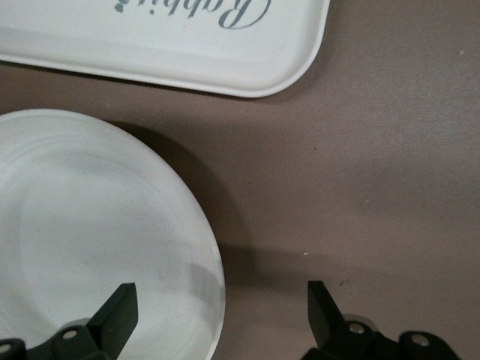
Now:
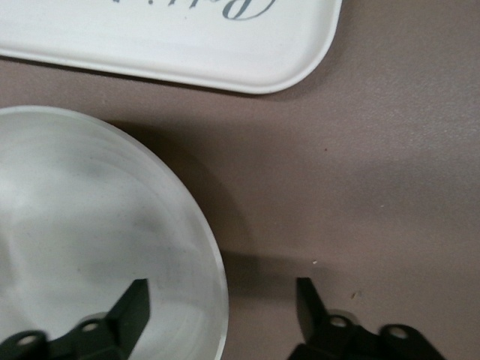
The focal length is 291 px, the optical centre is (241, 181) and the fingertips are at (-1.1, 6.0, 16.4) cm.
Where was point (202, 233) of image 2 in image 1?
[201, 227]
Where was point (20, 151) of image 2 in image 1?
[31, 150]
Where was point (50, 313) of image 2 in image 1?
[59, 303]
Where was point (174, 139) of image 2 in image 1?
[174, 139]
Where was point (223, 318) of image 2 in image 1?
[221, 307]
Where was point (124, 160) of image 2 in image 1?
[127, 159]
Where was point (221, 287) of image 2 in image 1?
[218, 278]
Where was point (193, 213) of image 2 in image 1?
[193, 208]
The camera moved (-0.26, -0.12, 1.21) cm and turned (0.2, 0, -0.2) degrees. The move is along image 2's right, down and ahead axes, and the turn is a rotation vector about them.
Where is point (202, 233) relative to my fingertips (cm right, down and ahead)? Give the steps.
Match in image 1: (201, 227)
Lens distortion: small
Corrected for the turn = (201, 227) rotated by (-0.2, 0, 0.2) degrees = (201, 228)
Parallax in y = 228 − 233 = -5 px, too small to triangulate
Depth by eye ≈ 14.9 cm
Right of the camera = (x − centre x) × depth / focal length = (202 − 241) × 14.9 / 291 = -2.0 cm
Down from the camera = (y − centre y) × depth / focal length = (233 − 181) × 14.9 / 291 = 2.7 cm
Offset = (right, down, depth) − fingertips = (-2.0, 2.7, 14.9) − (-1.1, 6.0, 16.4) = (-0.9, -3.3, -1.5) cm
Would closing now pinch that exact spot? no
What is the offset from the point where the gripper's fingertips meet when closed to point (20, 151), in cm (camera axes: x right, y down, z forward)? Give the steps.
Match in image 1: (31, 150)
Lens distortion: small
Corrected for the turn = (31, 150) rotated by (-0.2, 0, 0.2) degrees = (31, 150)
Parallax in x = 31 − 20 = 11 px
Pixels from centre = 31 − 241 = -210 px
Depth = (focal length × move right − pixels from centre × move ahead) / parallax = (291 × (-0.26) − (-210) × 1.21) / 11 = (-75.66 − (-254.1)) / 11 = 178.44 / 11 = 16.2 cm
Right of the camera ≈ -12.5 cm
Down from the camera ≈ -1.7 cm
Offset = (right, down, depth) − fingertips = (-12.5, -1.7, 16.2) − (-1.1, 6.0, 16.4) = (-11.4, -7.7, -0.2) cm
Would closing now pinch that exact spot? no
